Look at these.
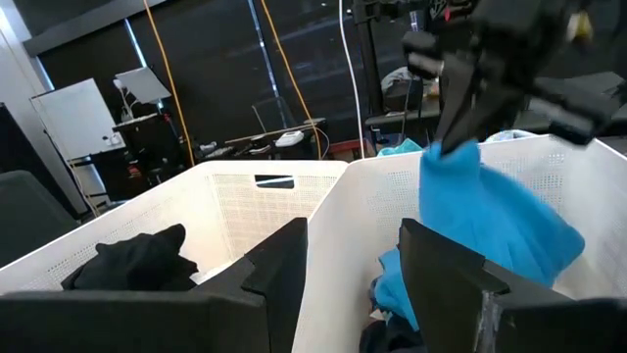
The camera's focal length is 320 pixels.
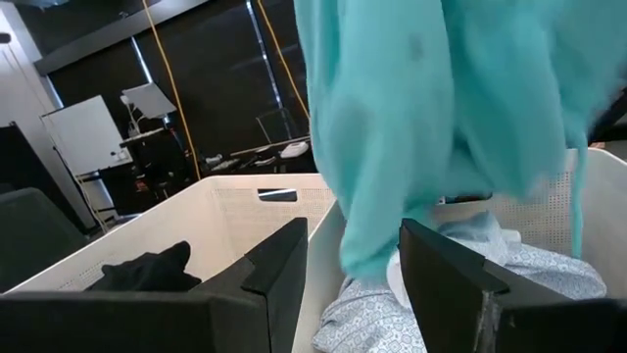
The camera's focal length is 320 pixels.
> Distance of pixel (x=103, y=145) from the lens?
about 136.8 inches
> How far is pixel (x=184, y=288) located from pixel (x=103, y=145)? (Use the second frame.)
about 151.8 inches
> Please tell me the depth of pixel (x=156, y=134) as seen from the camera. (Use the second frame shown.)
about 92.7 inches
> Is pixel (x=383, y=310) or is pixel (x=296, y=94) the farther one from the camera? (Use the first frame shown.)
pixel (x=296, y=94)
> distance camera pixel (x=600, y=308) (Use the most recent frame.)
about 1.4 inches
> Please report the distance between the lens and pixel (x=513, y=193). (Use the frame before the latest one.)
about 11.5 inches
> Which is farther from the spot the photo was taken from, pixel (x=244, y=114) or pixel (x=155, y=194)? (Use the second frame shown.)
pixel (x=244, y=114)
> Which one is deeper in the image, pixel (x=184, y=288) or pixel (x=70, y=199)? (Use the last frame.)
pixel (x=70, y=199)
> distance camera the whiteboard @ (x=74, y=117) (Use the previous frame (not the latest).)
about 134.5 inches
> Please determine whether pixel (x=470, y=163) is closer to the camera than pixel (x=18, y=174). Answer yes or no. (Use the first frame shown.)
yes
